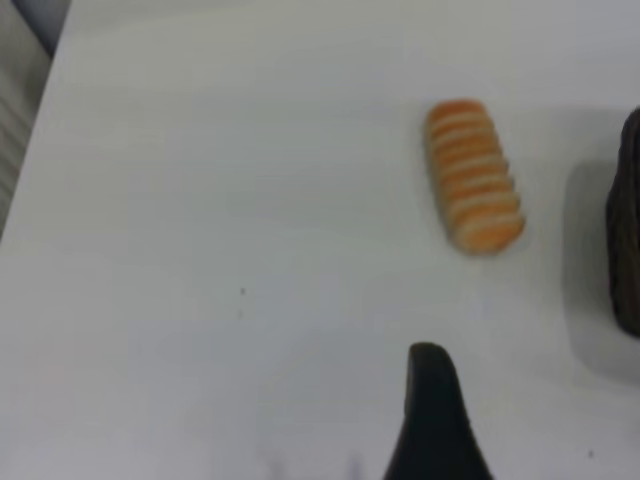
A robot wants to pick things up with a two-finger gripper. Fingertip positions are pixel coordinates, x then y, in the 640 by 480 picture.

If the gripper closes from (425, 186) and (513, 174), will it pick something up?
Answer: Yes

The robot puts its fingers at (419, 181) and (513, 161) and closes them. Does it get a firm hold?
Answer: Yes

